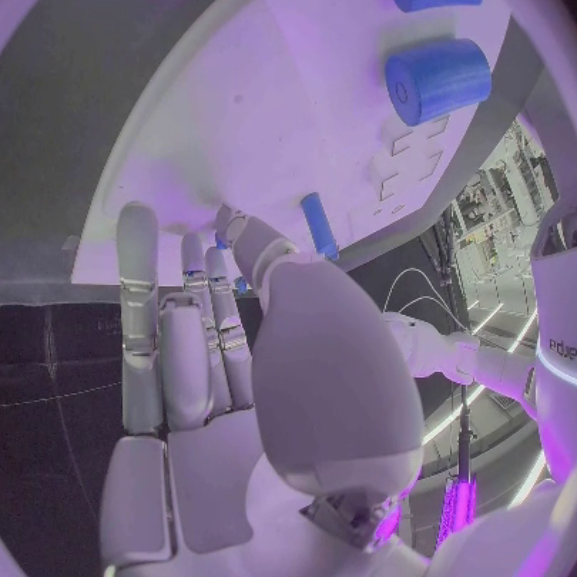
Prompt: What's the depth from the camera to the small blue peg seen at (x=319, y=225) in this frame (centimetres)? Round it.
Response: 14 centimetres.

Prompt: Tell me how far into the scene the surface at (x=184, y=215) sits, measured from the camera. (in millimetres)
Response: 128 millimetres.

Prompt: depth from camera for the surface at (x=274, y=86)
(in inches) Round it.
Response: 3 inches.

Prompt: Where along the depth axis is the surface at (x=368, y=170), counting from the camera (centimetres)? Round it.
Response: 16 centimetres.

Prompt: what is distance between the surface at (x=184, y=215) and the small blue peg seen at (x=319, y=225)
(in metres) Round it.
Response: 0.10 metres.

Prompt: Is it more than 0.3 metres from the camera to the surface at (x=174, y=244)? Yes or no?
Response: No.

